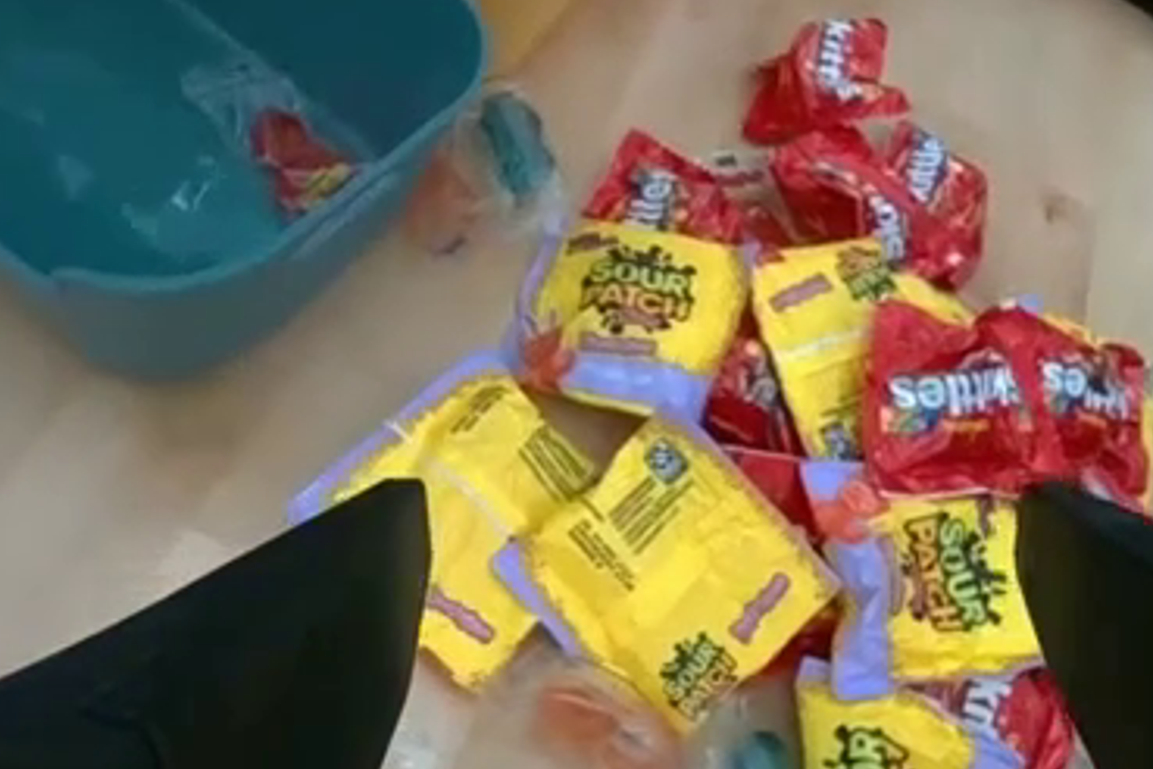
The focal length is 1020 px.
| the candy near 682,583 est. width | 3 in |
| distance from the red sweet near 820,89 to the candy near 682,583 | 9 in |
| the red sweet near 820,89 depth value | 17 in |
